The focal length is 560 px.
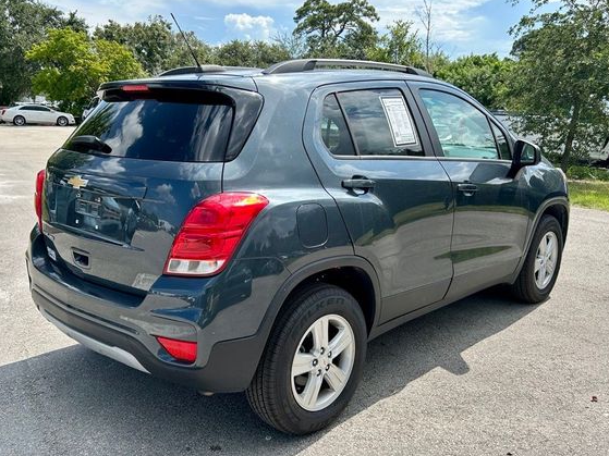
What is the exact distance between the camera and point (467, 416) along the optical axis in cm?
302

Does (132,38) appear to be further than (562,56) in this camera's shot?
Yes

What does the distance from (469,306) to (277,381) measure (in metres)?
2.68

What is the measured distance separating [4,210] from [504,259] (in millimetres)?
7150

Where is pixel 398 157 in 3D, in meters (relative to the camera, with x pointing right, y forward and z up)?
(0.53, 3.19, 0.40)

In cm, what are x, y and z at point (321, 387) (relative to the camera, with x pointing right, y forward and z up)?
(9, 288, -84)

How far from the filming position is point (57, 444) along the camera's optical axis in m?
2.67

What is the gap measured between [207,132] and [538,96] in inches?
463

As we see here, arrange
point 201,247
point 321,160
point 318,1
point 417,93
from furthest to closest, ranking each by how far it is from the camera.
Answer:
point 318,1 → point 417,93 → point 321,160 → point 201,247

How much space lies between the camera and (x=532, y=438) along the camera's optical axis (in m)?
2.84

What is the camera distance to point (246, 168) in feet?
8.08

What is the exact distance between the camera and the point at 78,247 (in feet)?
9.10

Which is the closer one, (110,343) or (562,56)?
(110,343)

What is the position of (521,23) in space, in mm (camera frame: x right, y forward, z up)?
(5032, 13114, 4755)

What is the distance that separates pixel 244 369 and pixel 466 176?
198 cm

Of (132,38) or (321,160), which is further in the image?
(132,38)

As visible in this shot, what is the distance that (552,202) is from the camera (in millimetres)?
4544

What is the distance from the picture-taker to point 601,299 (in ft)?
16.2

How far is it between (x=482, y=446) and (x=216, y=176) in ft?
6.08

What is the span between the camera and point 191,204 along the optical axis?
2.35 m

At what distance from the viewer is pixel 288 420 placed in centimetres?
266

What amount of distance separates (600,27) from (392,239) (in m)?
11.5

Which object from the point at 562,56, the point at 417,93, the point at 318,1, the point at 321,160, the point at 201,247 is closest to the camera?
the point at 201,247
